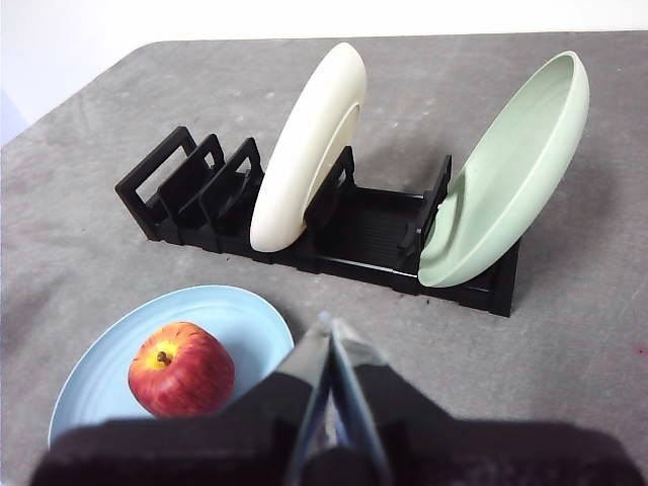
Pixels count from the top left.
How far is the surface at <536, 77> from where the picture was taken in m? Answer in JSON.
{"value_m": 0.362}

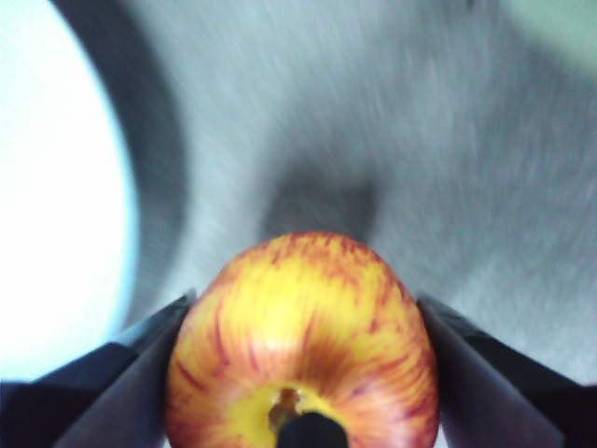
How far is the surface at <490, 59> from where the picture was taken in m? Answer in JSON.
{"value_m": 0.147}

